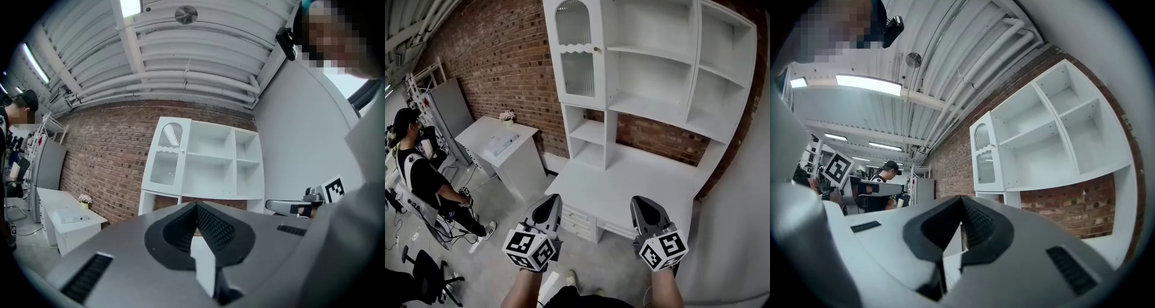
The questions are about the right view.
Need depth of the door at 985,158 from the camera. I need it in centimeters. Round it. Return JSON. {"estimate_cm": 71}
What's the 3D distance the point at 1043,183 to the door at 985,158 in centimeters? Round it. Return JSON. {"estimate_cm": 48}
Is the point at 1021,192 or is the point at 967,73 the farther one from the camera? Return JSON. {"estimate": "point at 967,73"}
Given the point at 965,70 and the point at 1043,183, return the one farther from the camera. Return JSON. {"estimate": "point at 965,70"}
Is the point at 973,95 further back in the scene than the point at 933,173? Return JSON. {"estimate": false}
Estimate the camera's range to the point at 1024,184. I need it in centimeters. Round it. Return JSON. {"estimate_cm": 61}
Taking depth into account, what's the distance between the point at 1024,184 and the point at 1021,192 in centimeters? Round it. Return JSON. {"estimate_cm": 11}
